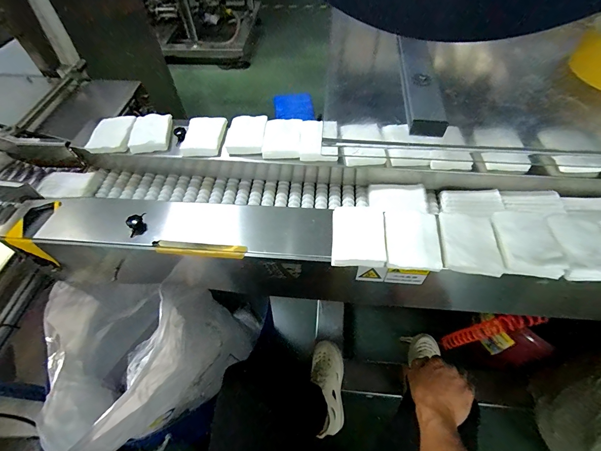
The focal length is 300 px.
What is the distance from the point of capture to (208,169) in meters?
0.625

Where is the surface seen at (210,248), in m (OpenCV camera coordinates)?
(-0.138, 0.035, 0.458)

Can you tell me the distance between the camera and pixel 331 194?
60.7 cm

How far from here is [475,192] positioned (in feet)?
1.833

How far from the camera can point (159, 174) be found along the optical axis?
64.9cm

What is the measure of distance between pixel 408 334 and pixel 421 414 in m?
0.666

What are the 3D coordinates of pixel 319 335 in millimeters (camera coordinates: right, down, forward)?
(72, 416, 1133)

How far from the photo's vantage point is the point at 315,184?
2.031ft

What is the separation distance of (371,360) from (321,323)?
0.730 feet

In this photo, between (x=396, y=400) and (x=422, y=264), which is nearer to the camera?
(x=422, y=264)

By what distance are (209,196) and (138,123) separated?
211 millimetres

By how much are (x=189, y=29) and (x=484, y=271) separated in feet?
9.007

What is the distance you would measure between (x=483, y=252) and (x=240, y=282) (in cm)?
45.9

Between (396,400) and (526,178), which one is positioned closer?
(526,178)

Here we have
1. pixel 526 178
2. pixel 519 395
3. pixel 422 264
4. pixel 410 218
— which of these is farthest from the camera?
pixel 519 395

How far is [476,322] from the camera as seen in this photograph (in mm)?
1039

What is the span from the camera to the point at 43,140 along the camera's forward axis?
0.612 metres

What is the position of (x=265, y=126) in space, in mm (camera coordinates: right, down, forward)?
(-70, -198, 602)

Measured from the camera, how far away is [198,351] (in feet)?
2.060

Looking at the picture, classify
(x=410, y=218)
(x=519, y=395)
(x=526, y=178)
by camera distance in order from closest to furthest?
(x=410, y=218) → (x=526, y=178) → (x=519, y=395)

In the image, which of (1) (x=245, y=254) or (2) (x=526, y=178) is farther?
(2) (x=526, y=178)

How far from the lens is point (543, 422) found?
0.821 metres

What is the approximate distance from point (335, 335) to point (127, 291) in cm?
72.0
